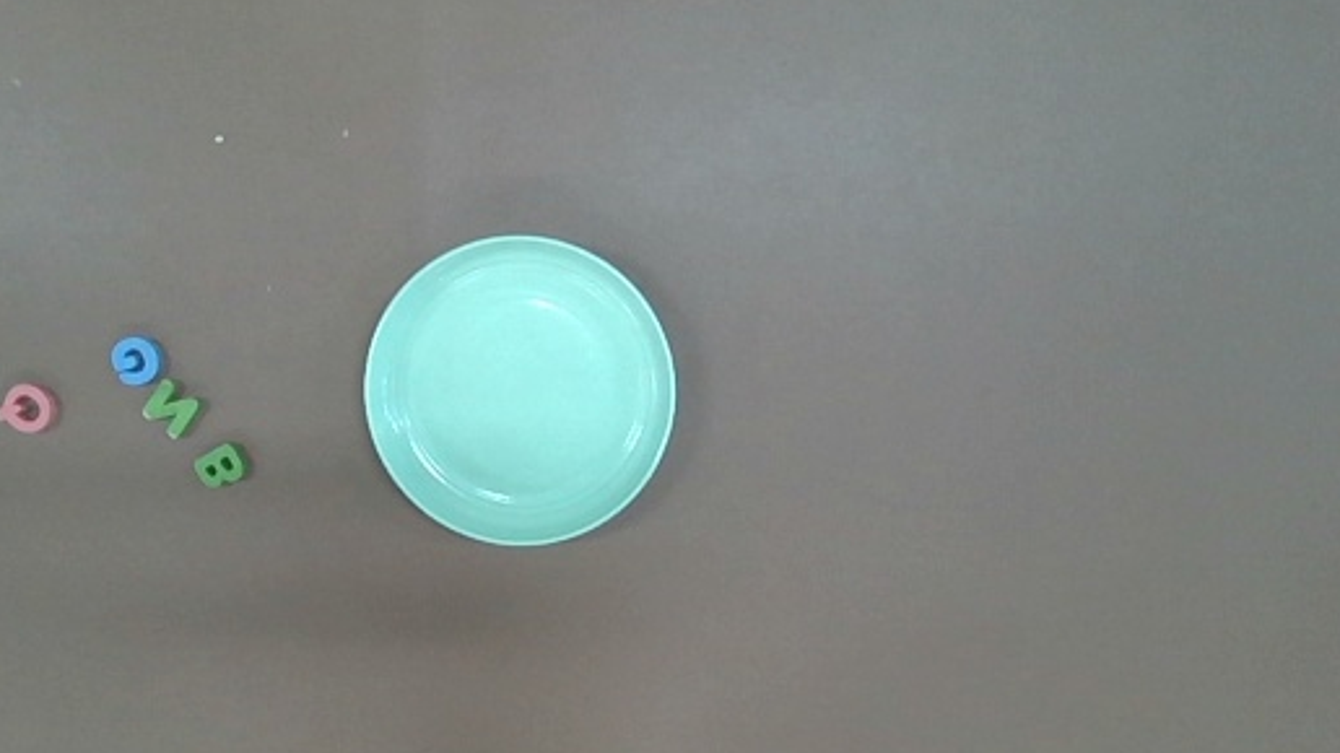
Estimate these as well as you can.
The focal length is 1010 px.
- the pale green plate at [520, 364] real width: 20 centimeters
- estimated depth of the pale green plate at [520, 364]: 66 centimeters
